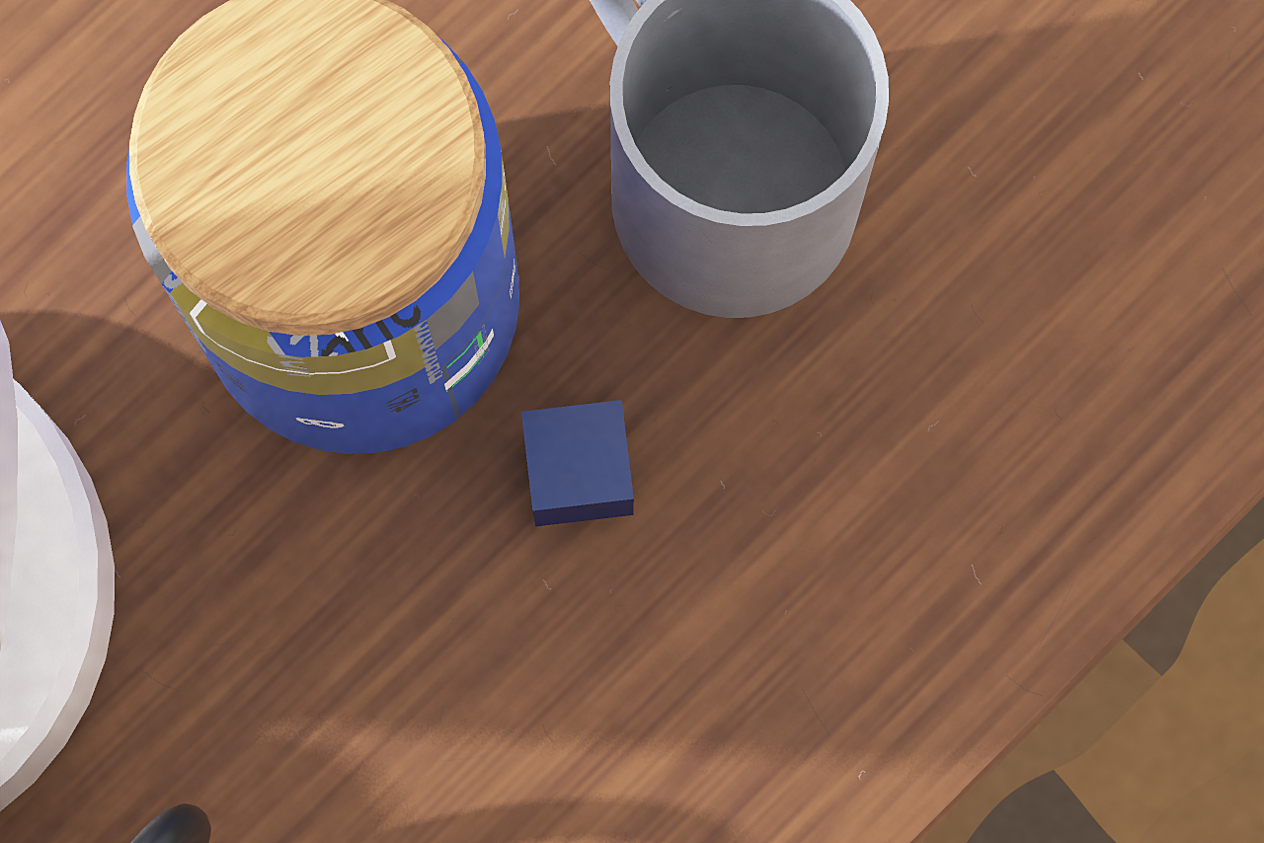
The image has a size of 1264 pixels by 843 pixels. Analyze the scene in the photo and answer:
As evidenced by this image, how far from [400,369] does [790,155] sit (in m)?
0.154

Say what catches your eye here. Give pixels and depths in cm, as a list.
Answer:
- cube (578, 463): 80.8 cm

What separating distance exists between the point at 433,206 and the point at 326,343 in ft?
0.132

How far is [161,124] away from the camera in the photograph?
698 millimetres

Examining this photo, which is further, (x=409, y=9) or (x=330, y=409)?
(x=409, y=9)

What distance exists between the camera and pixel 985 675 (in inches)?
32.44

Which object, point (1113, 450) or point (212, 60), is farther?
point (1113, 450)

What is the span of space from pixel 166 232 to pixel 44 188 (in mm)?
165

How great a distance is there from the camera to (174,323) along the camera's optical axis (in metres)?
0.841

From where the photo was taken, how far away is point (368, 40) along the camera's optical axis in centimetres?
70.2

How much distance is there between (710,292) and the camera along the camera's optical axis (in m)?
0.816

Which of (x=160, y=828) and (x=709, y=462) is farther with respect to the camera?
(x=709, y=462)

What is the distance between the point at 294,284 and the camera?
2.268 ft

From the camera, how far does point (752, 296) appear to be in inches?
32.19

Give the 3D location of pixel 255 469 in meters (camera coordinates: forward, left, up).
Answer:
(0.834, 0.099, -0.013)

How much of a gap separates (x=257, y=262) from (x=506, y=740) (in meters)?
0.181

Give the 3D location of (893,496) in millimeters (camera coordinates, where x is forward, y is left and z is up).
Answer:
(833, -69, -20)

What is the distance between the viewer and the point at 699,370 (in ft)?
2.753
